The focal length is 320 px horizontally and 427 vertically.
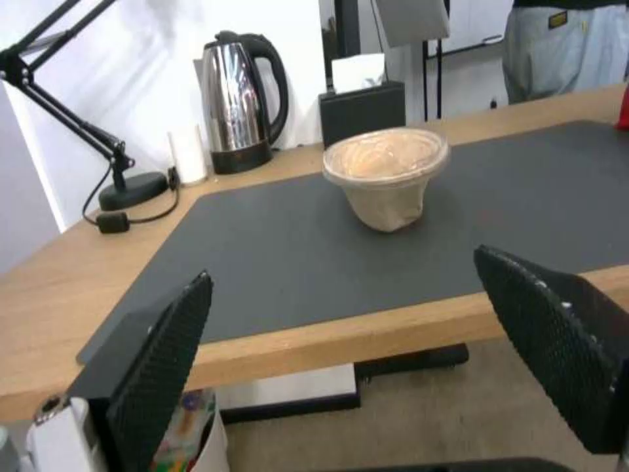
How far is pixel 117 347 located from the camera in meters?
0.079

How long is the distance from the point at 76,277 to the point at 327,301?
14.44 inches

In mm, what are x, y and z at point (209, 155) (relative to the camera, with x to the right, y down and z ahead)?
(-277, -171, 840)

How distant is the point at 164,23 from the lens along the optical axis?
0.805 meters

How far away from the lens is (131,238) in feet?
1.709

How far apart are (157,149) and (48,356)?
2.301ft

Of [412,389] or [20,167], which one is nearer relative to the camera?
[20,167]

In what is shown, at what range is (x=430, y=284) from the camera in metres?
0.289

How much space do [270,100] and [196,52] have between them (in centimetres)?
21.1

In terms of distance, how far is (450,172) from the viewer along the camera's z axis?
521 mm

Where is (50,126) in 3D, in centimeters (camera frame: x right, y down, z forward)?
(-75.0, -24.4, 88.9)

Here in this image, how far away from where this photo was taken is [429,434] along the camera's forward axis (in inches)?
45.04

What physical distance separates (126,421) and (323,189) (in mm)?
492

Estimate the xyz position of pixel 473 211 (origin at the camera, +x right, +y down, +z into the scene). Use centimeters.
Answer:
(19.7, -2.8, 39.4)

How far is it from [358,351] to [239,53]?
0.631 metres

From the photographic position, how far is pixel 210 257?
40.9 centimetres

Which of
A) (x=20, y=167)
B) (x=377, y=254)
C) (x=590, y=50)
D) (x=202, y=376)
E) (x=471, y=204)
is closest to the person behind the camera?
(x=202, y=376)

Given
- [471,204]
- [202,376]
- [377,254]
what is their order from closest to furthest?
1. [202,376]
2. [377,254]
3. [471,204]

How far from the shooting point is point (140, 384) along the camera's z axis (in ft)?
0.246

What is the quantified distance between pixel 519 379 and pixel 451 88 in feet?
6.818

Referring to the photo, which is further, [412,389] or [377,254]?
[412,389]

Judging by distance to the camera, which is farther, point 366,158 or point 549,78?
point 549,78

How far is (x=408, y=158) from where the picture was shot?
1.432ft
